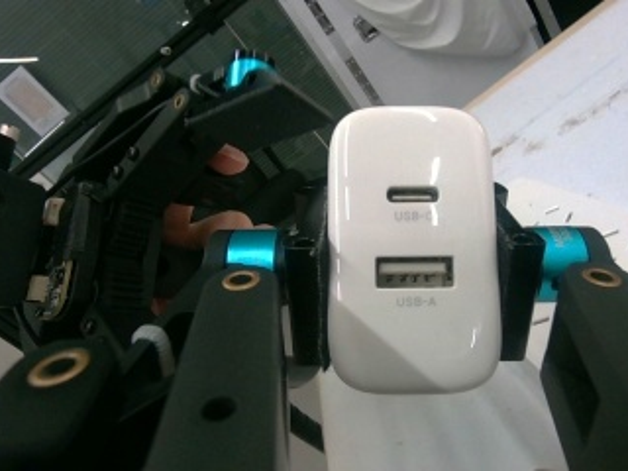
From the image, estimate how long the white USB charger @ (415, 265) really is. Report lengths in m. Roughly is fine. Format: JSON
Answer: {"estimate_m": 0.06}
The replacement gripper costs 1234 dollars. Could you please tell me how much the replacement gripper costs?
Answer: The replacement gripper costs 1234 dollars.
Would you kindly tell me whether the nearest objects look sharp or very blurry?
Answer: Fairly sharp, slightly soft
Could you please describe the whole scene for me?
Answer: A black gripper with bright blue cylindrical parts is holding a glossy white charger with two ports facing the camera. A person's fingers can be seen among the black parts on the left. Behind them are a pale surface on the right and a white object near the top.
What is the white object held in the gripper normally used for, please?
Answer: Charging electronic devices
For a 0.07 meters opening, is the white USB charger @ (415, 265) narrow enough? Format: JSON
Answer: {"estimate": true}
